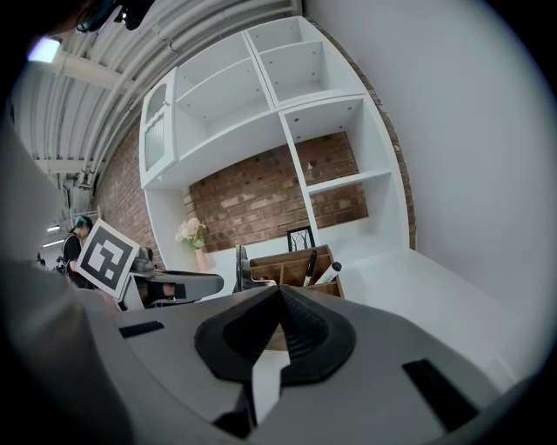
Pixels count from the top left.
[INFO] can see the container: Yes
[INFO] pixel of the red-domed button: Not in frame
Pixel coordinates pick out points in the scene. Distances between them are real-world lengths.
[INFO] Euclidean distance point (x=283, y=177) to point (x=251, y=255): 43.3 cm
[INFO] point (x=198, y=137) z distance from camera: 53.9 cm
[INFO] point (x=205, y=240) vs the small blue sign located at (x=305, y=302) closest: Not in frame
